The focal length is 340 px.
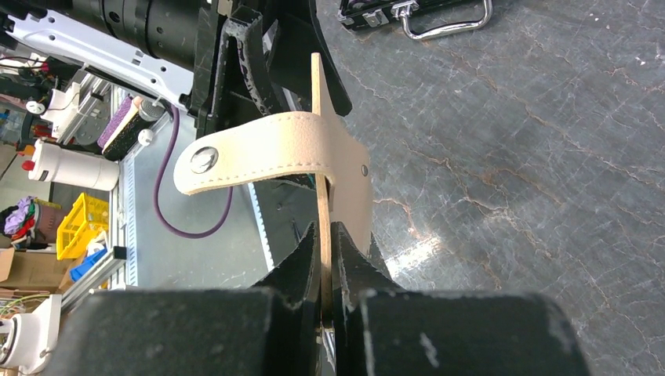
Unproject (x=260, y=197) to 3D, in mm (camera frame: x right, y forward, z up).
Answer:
(-106, 511, -13)

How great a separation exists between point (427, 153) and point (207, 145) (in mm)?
304

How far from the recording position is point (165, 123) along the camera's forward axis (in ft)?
2.543

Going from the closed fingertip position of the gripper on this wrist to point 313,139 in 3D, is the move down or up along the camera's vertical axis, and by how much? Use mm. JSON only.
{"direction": "up", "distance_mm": 33}

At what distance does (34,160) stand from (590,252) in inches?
39.78

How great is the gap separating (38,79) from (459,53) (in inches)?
53.29

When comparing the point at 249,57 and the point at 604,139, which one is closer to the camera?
the point at 249,57

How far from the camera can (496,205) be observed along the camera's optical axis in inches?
12.57

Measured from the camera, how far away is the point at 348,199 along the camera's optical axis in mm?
147

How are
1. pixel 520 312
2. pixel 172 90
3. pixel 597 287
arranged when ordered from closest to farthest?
1. pixel 520 312
2. pixel 597 287
3. pixel 172 90

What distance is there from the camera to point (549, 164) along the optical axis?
30.2cm

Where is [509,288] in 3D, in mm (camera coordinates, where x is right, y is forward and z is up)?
(157, 296, -87)

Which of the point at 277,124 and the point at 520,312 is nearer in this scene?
the point at 520,312

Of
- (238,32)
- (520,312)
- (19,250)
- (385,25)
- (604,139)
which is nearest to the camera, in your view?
(520,312)

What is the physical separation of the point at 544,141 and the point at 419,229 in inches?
5.66

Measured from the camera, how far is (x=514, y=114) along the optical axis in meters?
0.330

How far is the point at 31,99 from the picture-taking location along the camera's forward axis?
1100 mm

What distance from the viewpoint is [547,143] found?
30.7 centimetres

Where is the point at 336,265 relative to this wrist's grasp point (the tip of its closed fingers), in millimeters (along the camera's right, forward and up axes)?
(3, -55, -4)

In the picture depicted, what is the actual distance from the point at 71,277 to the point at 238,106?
2928 mm

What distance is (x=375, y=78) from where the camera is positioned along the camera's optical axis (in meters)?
0.447

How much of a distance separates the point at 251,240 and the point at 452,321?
492 mm

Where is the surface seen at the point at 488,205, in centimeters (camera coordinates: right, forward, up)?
(15.1, 32.3, -1.6)

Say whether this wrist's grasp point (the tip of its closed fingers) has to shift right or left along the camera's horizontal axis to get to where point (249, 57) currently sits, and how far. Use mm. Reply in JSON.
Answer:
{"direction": "left", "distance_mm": 36}

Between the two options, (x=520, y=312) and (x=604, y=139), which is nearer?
(x=520, y=312)

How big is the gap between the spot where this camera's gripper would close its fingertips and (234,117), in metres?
0.088

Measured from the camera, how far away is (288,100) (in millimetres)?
538
